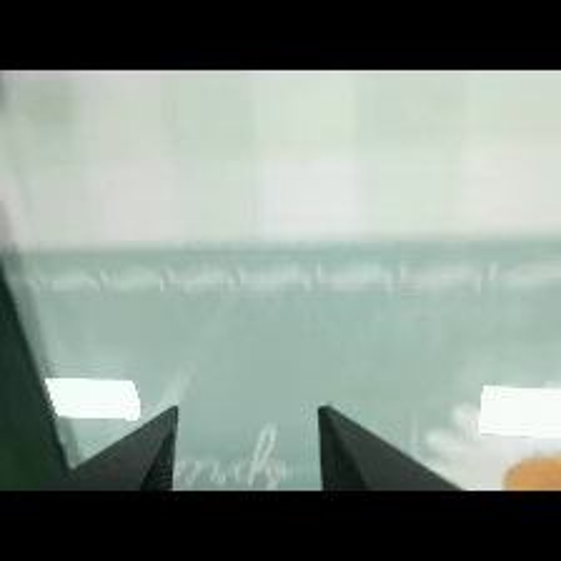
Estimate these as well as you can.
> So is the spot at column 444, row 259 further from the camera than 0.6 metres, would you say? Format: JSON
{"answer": false}
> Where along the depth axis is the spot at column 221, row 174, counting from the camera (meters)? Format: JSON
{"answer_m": 0.263}
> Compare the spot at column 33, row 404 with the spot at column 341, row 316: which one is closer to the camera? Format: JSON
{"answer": "spot at column 341, row 316"}
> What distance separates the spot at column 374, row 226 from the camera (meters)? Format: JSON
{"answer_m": 0.256}
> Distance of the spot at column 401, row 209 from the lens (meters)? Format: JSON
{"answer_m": 0.250}
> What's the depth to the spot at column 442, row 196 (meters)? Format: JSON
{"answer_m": 0.244}
